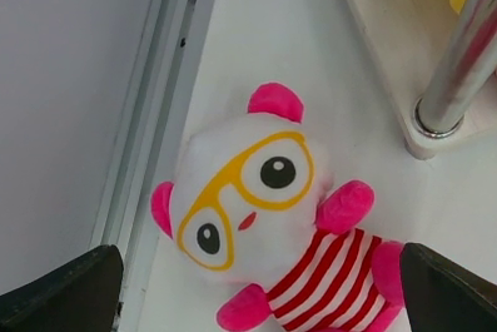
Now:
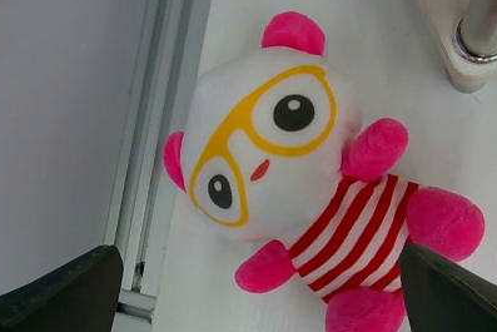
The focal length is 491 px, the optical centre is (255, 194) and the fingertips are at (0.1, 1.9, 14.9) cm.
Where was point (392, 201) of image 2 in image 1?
[359, 252]
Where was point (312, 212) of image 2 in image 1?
[290, 260]
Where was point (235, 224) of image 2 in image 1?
[220, 268]
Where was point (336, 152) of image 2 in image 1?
[312, 207]
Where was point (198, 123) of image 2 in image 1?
[190, 176]
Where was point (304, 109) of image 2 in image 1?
[287, 169]
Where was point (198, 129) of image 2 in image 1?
[190, 182]
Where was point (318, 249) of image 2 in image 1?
[294, 293]
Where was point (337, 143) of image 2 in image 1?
[313, 200]
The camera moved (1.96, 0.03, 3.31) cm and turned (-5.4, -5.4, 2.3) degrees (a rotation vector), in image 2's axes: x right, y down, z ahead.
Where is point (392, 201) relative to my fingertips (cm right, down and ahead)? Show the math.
Match in image 1: (359, 252)
Lens distortion: small
Without the rotation = (359, 252) rotated by (5.4, 5.4, -2.3) degrees = (409, 201)
Parallax in x = 409 - 392 = 17 px
Pixels from centre = 409 - 255 = 154 px
Depth = (focal length * move right - pixels from centre * move ahead) / parallax = (491 * 1.96 - 154 * 3.31) / 17 = (962.36 - 509.74) / 17 = 452.62 / 17 = 26.6 cm
Right of the camera = (x - centre x) * depth / focal length = (392 - 255) * 26.6 / 491 = 7.4 cm
Down from the camera = (y - centre y) * depth / focal length = (201 - 194) * 26.6 / 491 = 0.4 cm
From the fingertips = (right, down, depth) - fingertips = (7.4, 0.4, 26.6) - (0.1, 1.9, 14.9) = (7.3, -1.5, 11.7) cm
Between the fingers? no
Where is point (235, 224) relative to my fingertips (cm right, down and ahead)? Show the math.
Match in image 1: (220, 268)
Lens distortion: small
Without the rotation = (220, 268) rotated by (5.4, 5.4, -2.3) degrees = (269, 221)
Parallax in x = 269 - 235 = 34 px
Pixels from centre = 269 - 255 = 14 px
Depth = (focal length * move right - pixels from centre * move ahead) / parallax = (491 * 1.96 - 14 * 3.31) / 34 = (962.36 - 46.34) / 34 = 916.02 / 34 = 26.9 cm
Right of the camera = (x - centre x) * depth / focal length = (235 - 255) * 26.9 / 491 = -1.1 cm
Down from the camera = (y - centre y) * depth / focal length = (224 - 194) * 26.9 / 491 = 1.6 cm
From the fingertips = (right, down, depth) - fingertips = (-1.1, 1.6, 26.9) - (0.1, 1.9, 14.9) = (-1.2, -0.3, 12.0) cm
Between the fingers? no
